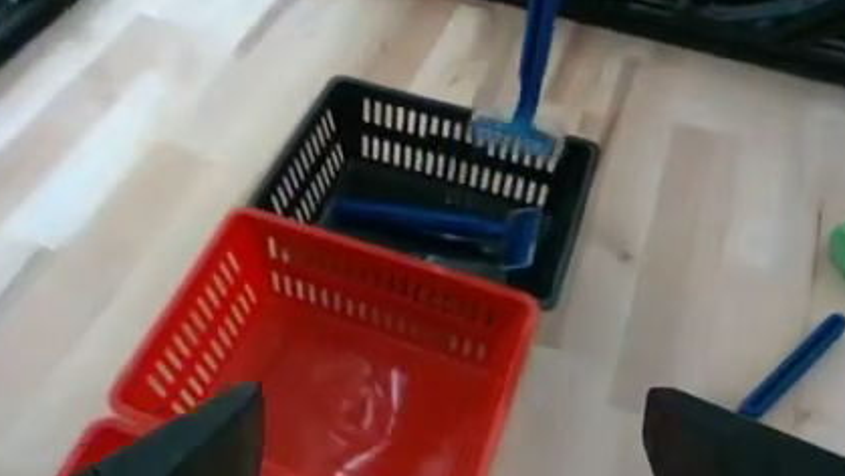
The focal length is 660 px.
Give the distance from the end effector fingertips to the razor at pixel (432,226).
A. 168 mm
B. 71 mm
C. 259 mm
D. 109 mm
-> C
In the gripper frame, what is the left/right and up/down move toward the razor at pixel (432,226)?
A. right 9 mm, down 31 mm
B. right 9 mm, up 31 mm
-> A
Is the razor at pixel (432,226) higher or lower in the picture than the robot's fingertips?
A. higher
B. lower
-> A
